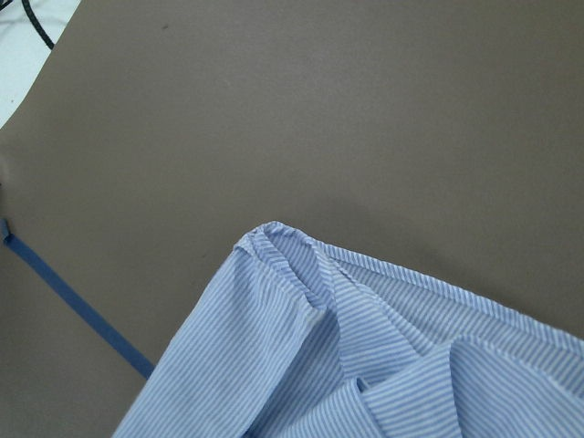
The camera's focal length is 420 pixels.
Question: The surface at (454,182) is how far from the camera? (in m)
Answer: 0.215 meters.

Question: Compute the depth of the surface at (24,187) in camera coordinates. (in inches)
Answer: 11.9 inches.

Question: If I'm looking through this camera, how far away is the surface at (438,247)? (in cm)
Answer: 21.5 centimeters.

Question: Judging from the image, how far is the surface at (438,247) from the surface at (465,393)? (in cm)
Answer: 7.0 centimeters.

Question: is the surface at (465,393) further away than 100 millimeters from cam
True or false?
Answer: True.

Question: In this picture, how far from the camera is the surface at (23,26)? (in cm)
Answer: 46.8 centimeters.

